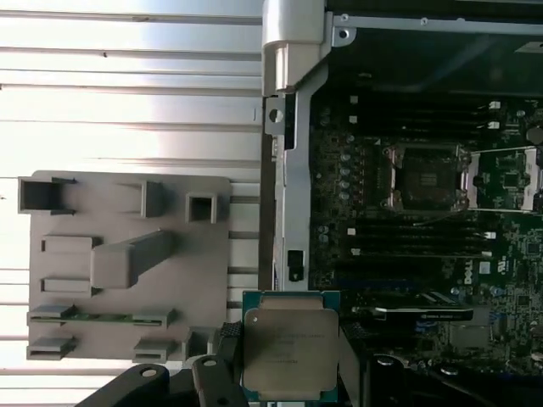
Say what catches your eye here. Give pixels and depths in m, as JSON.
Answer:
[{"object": "cpu", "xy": [288, 349], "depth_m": 0.146}, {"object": "socket", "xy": [424, 178], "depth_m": 0.361}]

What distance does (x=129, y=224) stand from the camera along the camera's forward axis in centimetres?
36.4

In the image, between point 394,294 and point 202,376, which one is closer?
point 202,376

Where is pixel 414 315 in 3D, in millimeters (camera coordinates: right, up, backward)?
(127, -95, -296)

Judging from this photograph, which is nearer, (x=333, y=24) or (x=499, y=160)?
(x=333, y=24)

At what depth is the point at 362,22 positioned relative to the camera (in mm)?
207

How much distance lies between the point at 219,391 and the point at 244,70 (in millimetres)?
345

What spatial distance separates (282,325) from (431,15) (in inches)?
8.10

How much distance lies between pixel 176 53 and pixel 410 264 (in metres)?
0.346

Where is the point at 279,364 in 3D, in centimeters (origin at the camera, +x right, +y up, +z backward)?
(0.4, -6.9, -14.7)

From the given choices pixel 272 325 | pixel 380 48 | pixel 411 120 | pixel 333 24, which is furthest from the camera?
pixel 411 120

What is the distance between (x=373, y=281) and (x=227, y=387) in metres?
0.299

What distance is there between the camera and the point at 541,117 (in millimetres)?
365

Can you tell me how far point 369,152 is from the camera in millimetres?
357

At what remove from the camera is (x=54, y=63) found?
364 millimetres

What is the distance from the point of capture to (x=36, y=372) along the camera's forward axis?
0.374 m

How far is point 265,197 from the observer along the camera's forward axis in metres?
0.357

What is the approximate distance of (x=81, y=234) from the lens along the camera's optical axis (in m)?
0.363
